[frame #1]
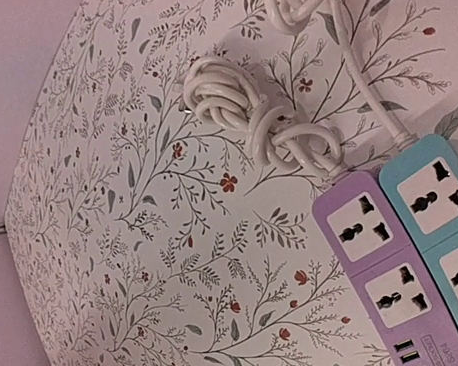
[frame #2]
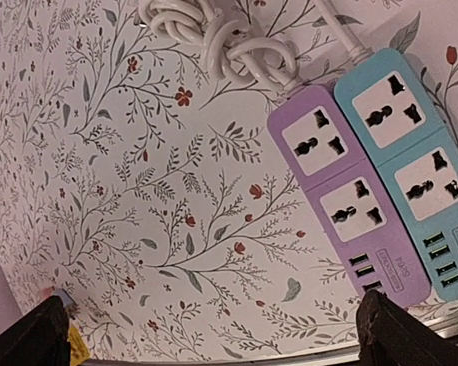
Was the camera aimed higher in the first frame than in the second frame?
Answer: yes
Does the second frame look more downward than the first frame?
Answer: yes
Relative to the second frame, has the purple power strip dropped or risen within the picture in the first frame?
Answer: dropped
